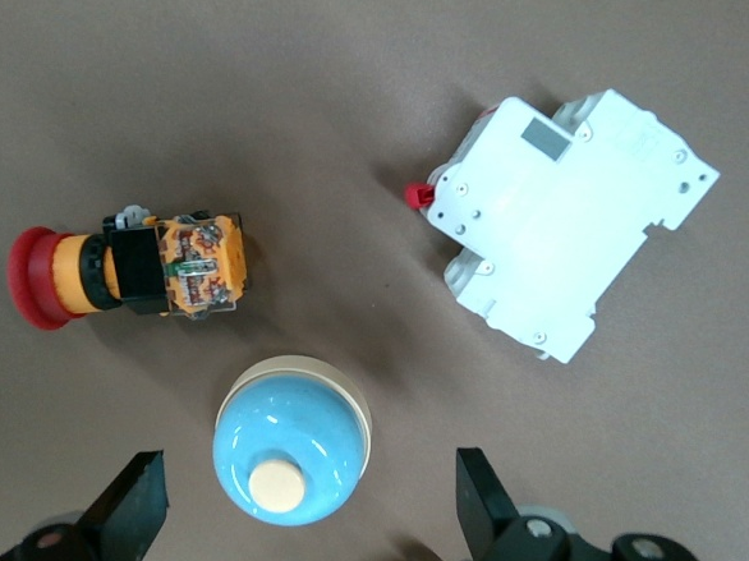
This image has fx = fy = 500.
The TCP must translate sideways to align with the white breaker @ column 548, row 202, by 7 cm to the right.
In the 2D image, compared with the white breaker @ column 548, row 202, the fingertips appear lower.
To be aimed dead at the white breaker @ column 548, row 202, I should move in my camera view up.
